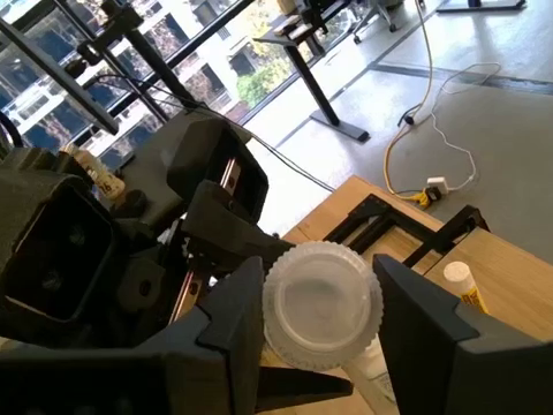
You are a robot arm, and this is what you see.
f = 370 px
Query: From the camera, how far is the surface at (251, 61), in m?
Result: 3.277 metres
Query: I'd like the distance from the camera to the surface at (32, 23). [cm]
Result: 264.3 centimetres
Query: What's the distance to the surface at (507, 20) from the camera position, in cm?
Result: 230.7 centimetres
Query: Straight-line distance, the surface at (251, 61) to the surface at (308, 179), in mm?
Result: 1495 millimetres
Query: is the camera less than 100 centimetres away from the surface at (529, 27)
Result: no
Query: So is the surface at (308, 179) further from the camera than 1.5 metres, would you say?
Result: yes
